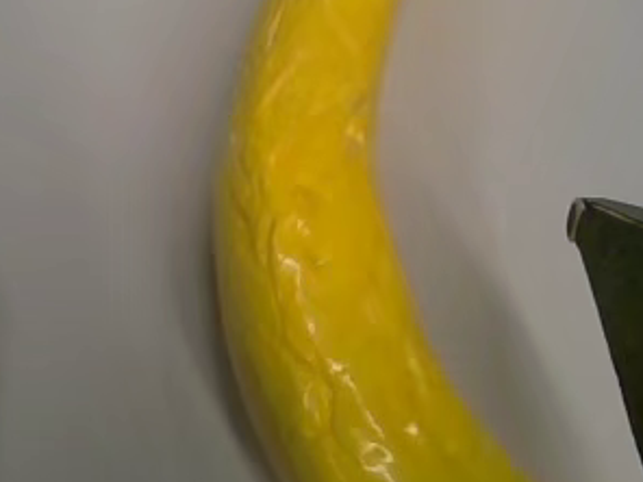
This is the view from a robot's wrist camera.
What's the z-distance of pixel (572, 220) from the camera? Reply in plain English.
Measured from the camera, pixel (572, 220) is 0.107 meters away.

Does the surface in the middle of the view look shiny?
Yes, it looks shiny.

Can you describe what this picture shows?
A close-up of a glossy, wrinkled yellow banana-shaped object on a plain pale grey surface, with a dark pointed piece poking in from the right.

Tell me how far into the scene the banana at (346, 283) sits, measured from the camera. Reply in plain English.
The distance between the lens and the banana at (346, 283) is 0.106 meters.

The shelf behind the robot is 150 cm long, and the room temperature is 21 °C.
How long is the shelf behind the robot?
150 cm

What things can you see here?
A yellow banana-like object, a pale grey surface and a dark pointed piece at the right edge.

